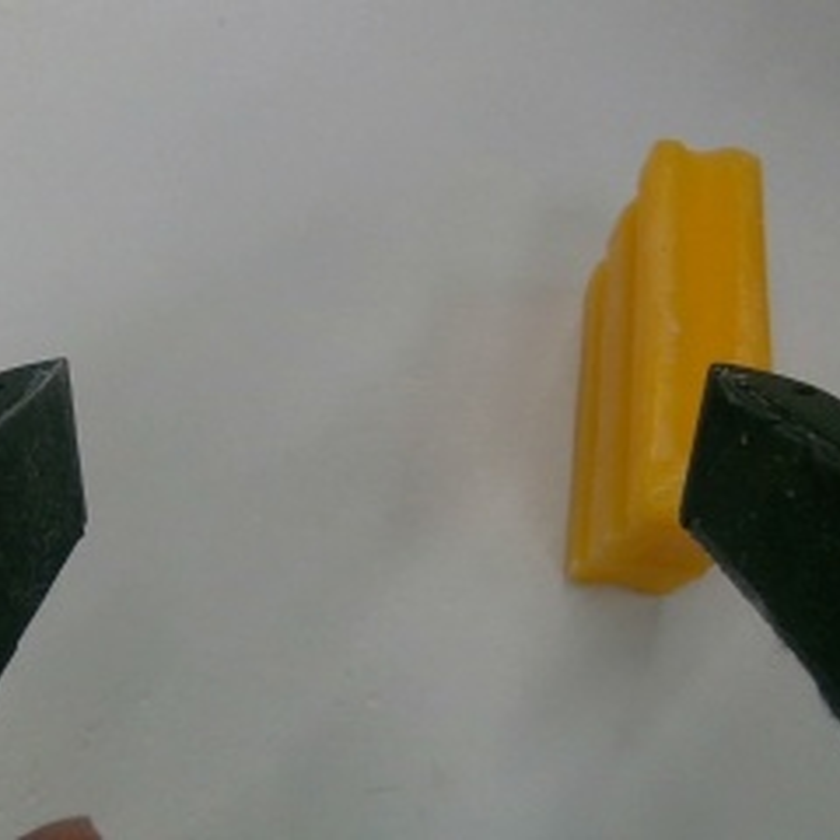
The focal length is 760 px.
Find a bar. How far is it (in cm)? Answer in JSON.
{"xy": [666, 358], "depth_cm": 18.0}
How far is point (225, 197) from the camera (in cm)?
28.5
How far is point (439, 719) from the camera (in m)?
0.202
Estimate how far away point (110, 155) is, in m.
0.297
